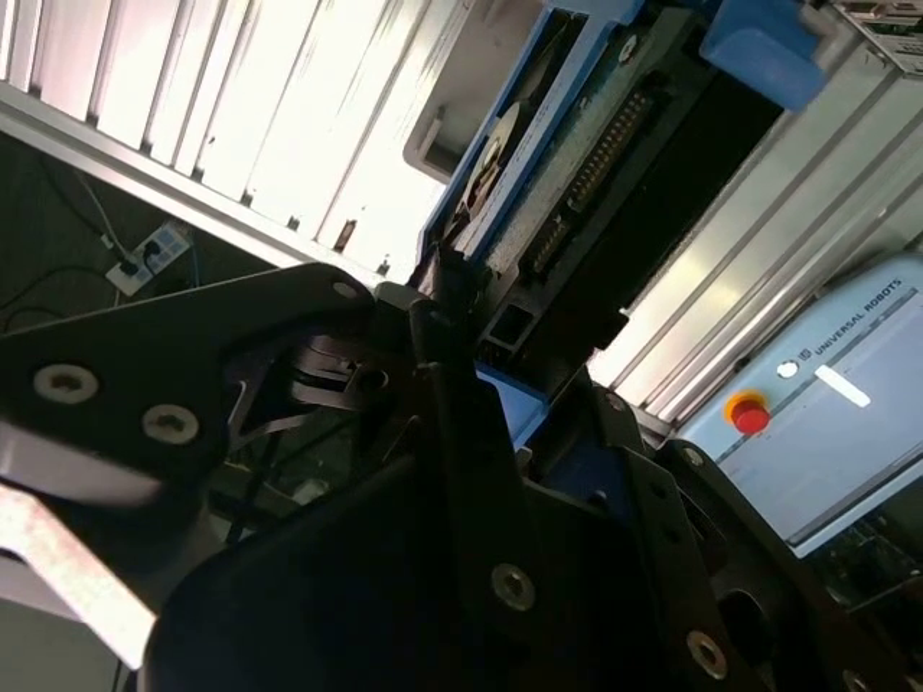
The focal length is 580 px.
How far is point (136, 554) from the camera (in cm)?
6.3
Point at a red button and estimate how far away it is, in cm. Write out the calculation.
Pixel: (747, 414)
Endpoints: (736, 404), (762, 429)
Apparent size = √((762 − 736)² + (429 − 404)²) = 36 px
Real size ≈ 3.0 cm
Distance from the camera = focal length × real size ÷ apparent size = 580 × 3.0 ÷ 36 = 48.3 cm
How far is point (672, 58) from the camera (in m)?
0.093
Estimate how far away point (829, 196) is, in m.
0.440
